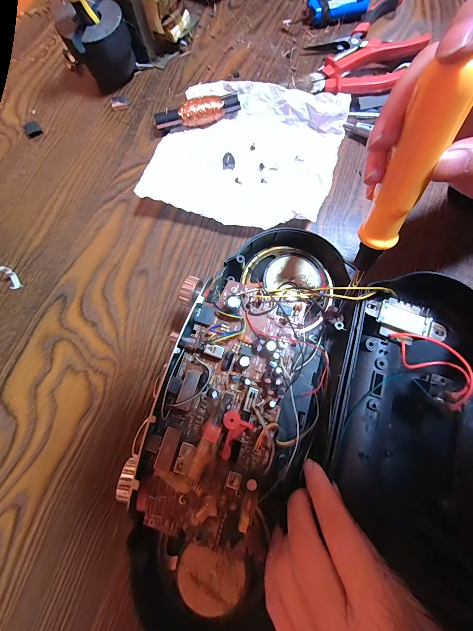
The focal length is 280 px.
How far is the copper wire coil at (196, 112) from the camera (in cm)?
30.9
